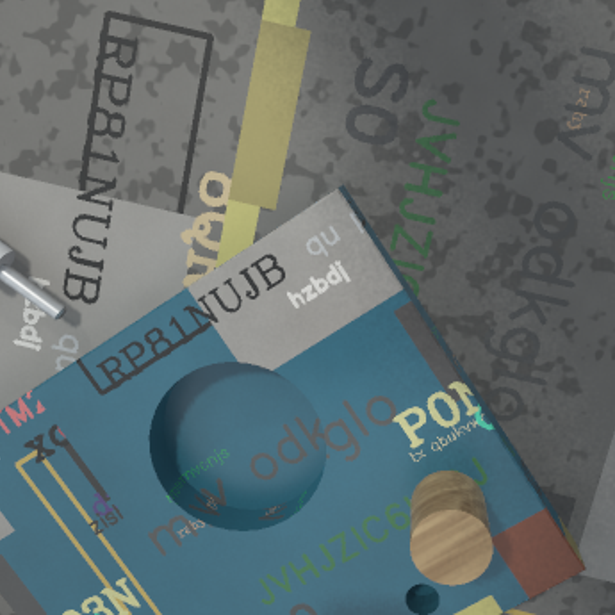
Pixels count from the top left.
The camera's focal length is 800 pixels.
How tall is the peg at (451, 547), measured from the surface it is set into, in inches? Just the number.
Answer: 0.8
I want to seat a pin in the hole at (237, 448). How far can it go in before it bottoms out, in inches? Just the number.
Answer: 0.4
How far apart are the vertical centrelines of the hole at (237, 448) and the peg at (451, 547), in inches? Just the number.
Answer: 2.0
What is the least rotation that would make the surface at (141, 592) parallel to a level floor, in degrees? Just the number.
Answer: 0
